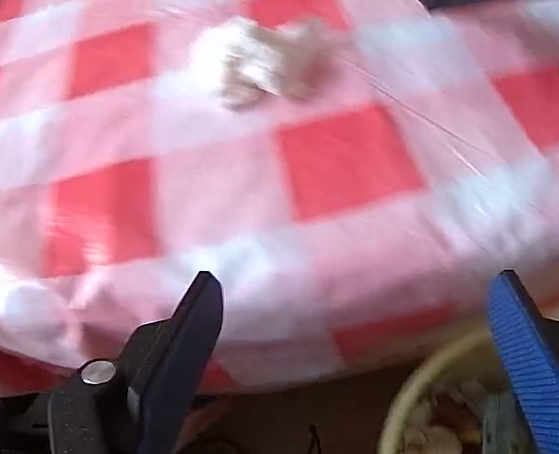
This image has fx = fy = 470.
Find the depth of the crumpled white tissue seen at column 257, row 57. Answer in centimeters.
21
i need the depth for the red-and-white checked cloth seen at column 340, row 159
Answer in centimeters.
20
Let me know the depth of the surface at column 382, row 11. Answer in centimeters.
24
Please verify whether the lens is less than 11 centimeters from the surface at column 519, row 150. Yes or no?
no
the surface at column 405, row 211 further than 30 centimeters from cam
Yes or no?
no
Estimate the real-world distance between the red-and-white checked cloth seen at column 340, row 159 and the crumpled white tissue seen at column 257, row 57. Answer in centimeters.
6
